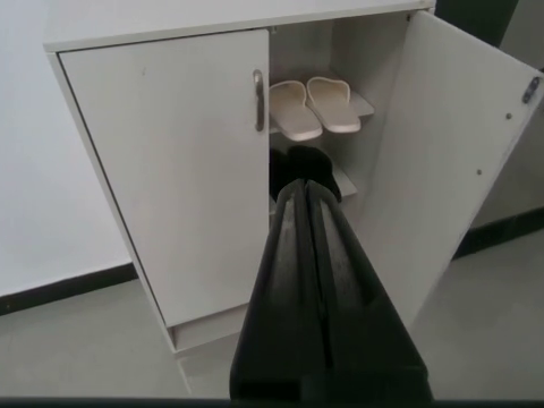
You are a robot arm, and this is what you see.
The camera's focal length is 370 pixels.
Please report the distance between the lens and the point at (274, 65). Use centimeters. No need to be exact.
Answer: 83 centimetres
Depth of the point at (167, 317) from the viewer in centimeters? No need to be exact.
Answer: 81 centimetres
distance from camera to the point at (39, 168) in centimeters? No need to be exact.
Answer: 80 centimetres
